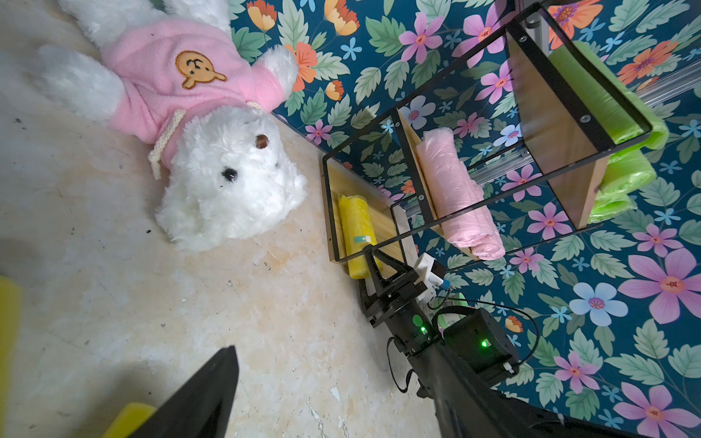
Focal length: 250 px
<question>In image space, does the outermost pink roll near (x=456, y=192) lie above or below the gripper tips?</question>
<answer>above</answer>
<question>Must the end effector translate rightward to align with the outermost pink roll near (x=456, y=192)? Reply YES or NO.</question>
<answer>YES</answer>
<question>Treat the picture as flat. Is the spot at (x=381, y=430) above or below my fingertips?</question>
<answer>below</answer>
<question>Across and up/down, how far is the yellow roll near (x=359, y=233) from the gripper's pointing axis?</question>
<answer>right: 3.5 centimetres, then down: 12.0 centimetres</answer>
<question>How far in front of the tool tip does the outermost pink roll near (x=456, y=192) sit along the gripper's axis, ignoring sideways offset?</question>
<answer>about 24.5 centimetres</answer>
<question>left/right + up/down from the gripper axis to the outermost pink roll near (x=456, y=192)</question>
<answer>right: 15.7 centimetres, then down: 2.8 centimetres</answer>
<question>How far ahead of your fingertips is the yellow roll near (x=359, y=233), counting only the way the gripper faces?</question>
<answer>about 30.4 centimetres</answer>
